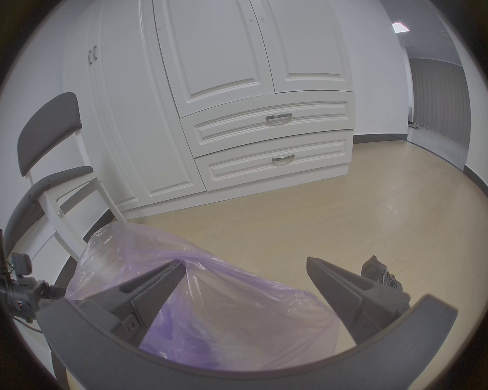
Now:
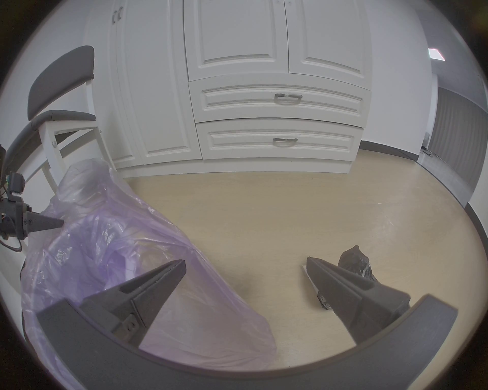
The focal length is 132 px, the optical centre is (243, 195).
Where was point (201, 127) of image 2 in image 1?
[200, 161]
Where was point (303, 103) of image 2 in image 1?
[293, 120]
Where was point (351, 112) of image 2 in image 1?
[339, 117]
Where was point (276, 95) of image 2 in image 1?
[267, 118]
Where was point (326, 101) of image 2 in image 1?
[314, 112]
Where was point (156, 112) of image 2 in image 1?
[152, 153]
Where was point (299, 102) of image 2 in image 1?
[290, 119]
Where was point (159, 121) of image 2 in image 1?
[156, 161]
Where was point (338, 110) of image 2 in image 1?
[327, 118]
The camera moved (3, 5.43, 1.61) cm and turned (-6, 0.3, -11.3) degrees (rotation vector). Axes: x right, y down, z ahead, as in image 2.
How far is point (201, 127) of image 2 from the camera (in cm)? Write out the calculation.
Same point in image 1: (200, 161)
Lens distortion: too large to triangulate
Depth ≈ 53.4 cm
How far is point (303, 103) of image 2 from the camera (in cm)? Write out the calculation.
Same point in image 1: (293, 120)
Lens distortion: too large to triangulate
Depth ≈ 43.1 cm
